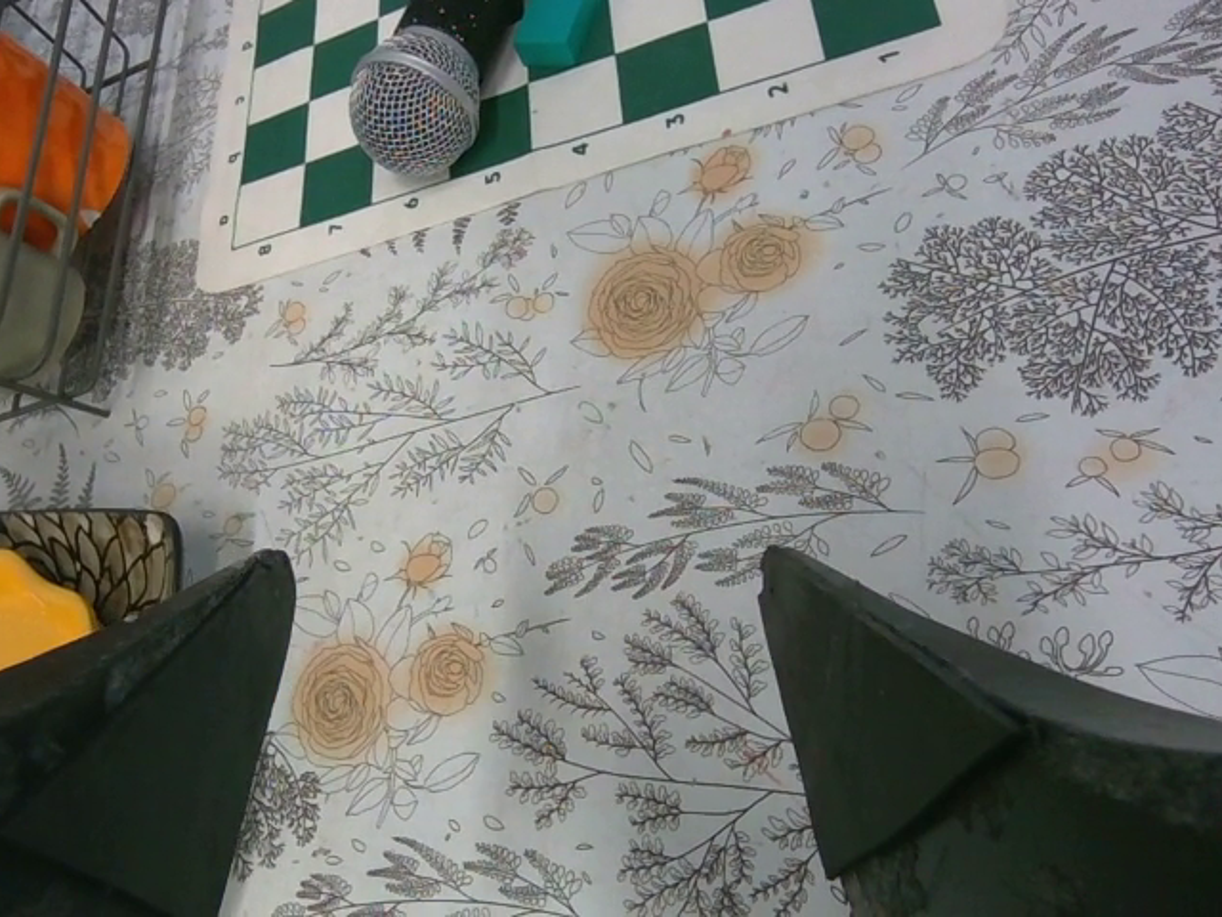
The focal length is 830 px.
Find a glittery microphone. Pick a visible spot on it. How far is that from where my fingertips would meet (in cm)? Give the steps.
Where the fingertips would meet: at (524, 570), depth ≈ 14.9 cm
Glittery microphone: at (417, 77), depth ≈ 30.1 cm
Forward = object depth - fingertip depth = 30.1 - 14.9 = 15.2 cm
Right of the fingertips ≈ -4.0 cm
Down from the fingertips ≈ -16.1 cm
Straight-line distance = √(forward² + right² + down²) = √(15.2² + (-4.0)² + (-16.1)²) = 22.5 cm
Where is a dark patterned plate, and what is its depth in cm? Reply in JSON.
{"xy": [102, 553], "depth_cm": 30.3}
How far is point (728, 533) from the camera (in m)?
0.250
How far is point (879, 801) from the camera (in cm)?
9.9
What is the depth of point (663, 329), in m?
0.281
